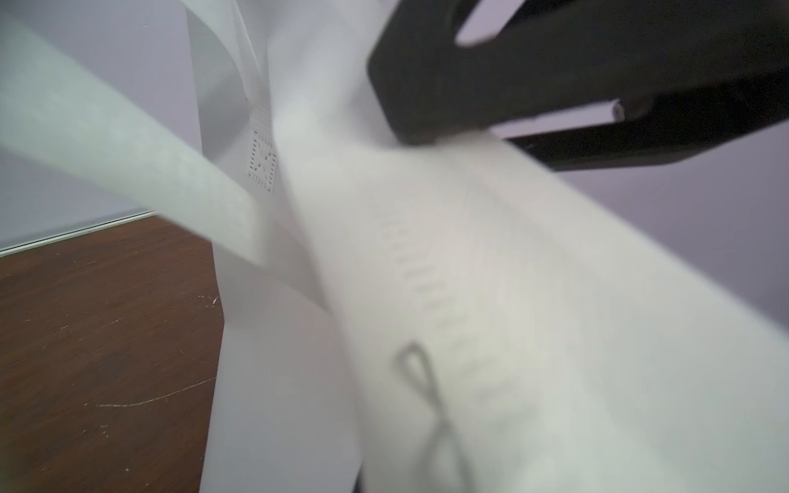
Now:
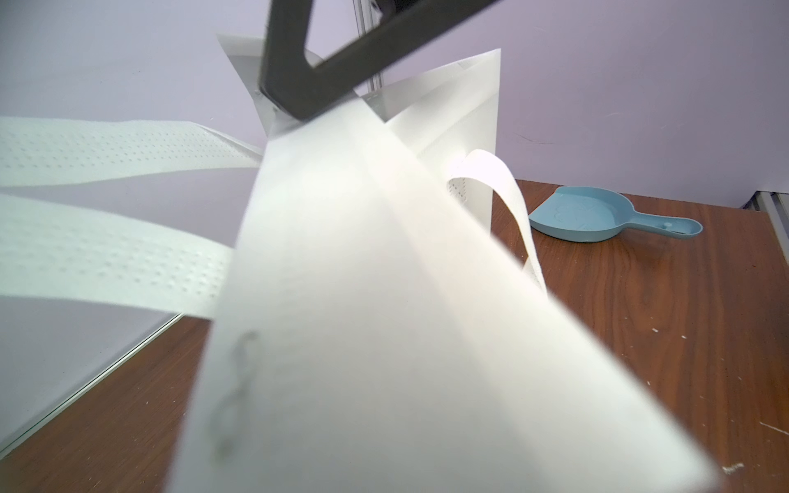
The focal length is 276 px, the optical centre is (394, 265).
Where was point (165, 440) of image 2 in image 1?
out of view
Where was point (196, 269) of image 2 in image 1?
moved
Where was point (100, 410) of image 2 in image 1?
out of view
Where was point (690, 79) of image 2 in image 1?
[619, 200]
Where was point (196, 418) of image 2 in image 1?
moved
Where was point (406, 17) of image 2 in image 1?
moved
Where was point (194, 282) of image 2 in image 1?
moved
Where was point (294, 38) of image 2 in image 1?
moved
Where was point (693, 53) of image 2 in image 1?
[626, 179]
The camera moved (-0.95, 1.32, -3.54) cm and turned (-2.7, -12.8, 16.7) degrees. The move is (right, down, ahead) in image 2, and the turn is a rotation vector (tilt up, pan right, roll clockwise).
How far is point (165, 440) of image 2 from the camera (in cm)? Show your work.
Same point in image 1: out of view, so can't triangulate
Depth ≈ 30.2 cm
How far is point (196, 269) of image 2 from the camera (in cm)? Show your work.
Same point in image 1: it moved, so can't triangulate
Depth ≈ 6.7 cm
